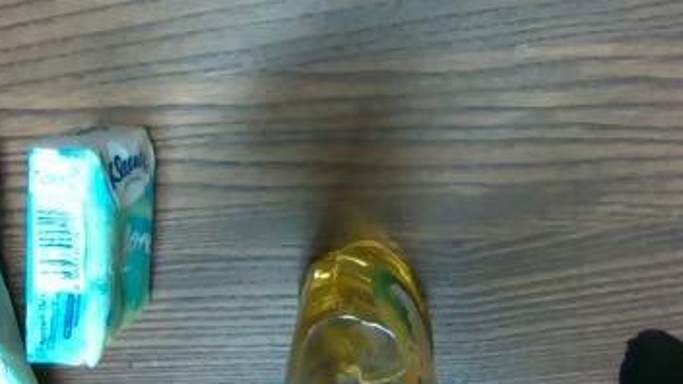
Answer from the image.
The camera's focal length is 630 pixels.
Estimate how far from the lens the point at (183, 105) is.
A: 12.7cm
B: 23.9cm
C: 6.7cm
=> B
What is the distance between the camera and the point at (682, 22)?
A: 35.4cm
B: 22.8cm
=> B
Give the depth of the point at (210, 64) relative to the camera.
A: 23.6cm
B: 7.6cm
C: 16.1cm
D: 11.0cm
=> A
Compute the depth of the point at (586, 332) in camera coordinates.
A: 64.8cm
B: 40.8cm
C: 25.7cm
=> C
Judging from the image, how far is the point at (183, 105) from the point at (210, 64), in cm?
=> 1.9cm
